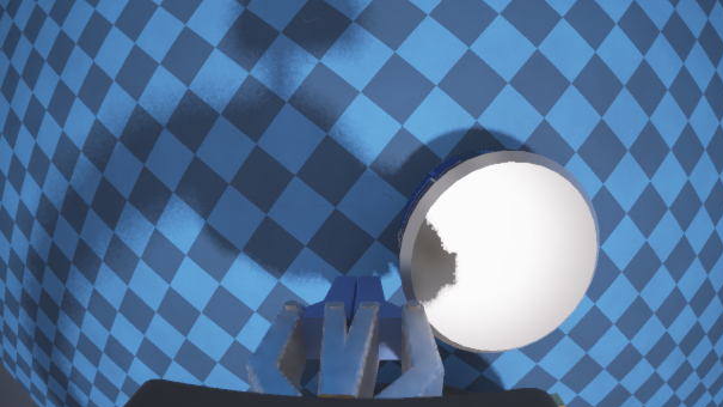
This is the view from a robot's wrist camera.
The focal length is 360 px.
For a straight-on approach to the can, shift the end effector 2.1 in right and 1.0 in up.
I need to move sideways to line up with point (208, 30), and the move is 2.9 in left.
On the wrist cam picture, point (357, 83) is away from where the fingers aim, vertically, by 3.6 in up.
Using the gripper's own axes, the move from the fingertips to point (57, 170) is 7.5 in left, 2.4 in up and 0.7 in forward.
